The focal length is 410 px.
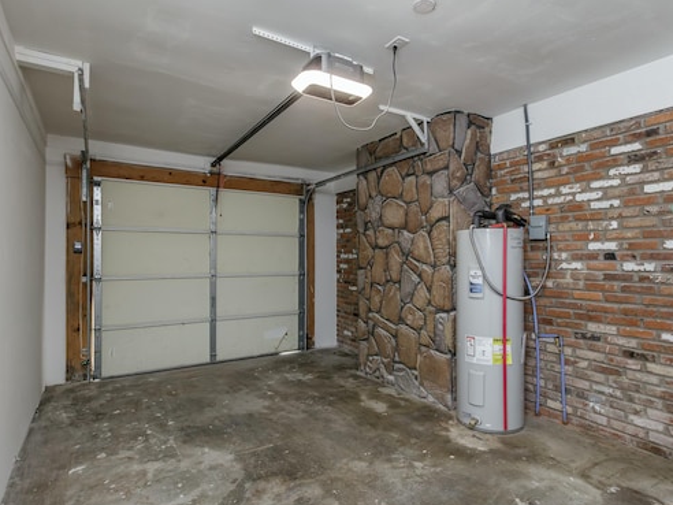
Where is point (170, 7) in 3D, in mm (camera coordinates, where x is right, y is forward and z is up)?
(-852, 2166, 1261)

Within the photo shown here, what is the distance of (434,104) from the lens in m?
3.41

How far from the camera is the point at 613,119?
9.17 feet

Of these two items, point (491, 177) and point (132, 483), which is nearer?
point (132, 483)

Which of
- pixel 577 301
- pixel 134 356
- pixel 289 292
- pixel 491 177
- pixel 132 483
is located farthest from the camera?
pixel 289 292

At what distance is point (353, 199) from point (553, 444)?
396 cm

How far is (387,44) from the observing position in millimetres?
2444

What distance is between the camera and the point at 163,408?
3642mm

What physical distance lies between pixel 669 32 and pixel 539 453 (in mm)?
2679

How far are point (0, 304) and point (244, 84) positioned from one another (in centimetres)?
207

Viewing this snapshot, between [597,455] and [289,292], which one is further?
[289,292]

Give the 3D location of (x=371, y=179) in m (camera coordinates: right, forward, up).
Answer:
(0.39, 4.51, 0.80)

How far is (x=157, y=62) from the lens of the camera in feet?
9.07

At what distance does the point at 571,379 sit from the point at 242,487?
2.45 metres

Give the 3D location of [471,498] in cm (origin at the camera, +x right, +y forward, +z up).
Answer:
(73, 217, -133)

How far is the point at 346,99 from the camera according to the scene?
2.81 m

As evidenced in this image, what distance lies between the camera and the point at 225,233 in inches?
213

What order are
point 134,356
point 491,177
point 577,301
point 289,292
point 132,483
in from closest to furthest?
point 132,483 → point 577,301 → point 491,177 → point 134,356 → point 289,292

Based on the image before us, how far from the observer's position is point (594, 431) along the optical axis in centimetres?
288

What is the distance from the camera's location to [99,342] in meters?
4.65

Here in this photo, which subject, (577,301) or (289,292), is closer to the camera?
(577,301)

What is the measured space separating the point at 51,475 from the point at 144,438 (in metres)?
0.59

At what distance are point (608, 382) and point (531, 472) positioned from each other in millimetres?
932
